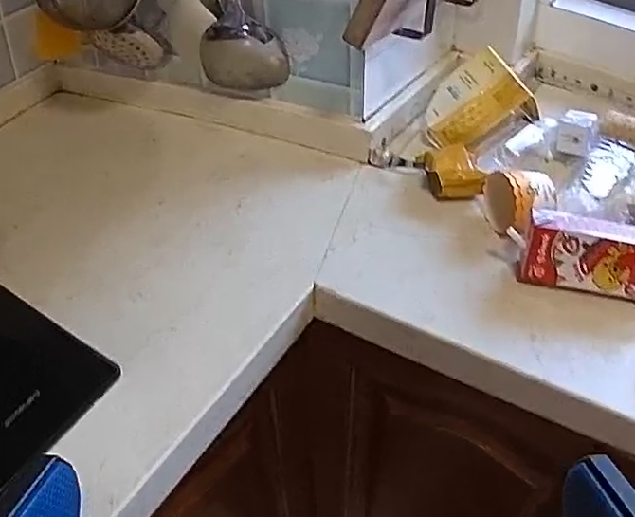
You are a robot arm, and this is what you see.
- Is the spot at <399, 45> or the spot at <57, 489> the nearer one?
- The spot at <57, 489>
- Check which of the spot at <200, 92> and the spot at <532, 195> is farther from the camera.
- The spot at <200, 92>
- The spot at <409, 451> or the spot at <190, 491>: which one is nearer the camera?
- The spot at <190, 491>
